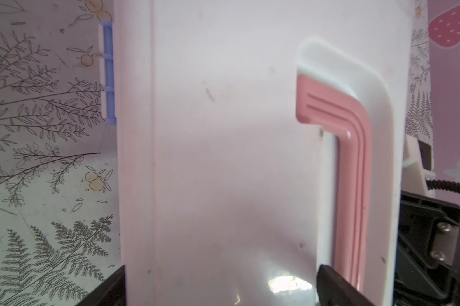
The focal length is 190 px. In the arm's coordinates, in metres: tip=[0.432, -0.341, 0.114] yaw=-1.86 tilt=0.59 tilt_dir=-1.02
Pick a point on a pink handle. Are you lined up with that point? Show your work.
Pink handle: at (327, 108)
Going straight down, the gripper lands at: (182, 216)
Error right in the picture ≈ 0.033 m
Error up in the picture ≈ 0.074 m
Picture right, in the arm's axes = (cos(yaw), sin(yaw)) = (cos(-1.86), sin(-1.86)) = (-0.285, -0.958)
Picture up, in the arm's axes = (-sin(yaw), cos(yaw)) = (0.958, -0.285)
Move = error right × picture right + error up × picture up = 0.033 × (-0.285, -0.958) + 0.074 × (0.958, -0.285) = (0.061, -0.053) m
Goal = tip + move = (0.432, -0.341) + (0.061, -0.053) = (0.493, -0.394) m
Distance to move = √(0.061² + (-0.053)²) = 0.081 m
Lined up (within 0.02 m)? 0.081 ≥ 0.02, so no
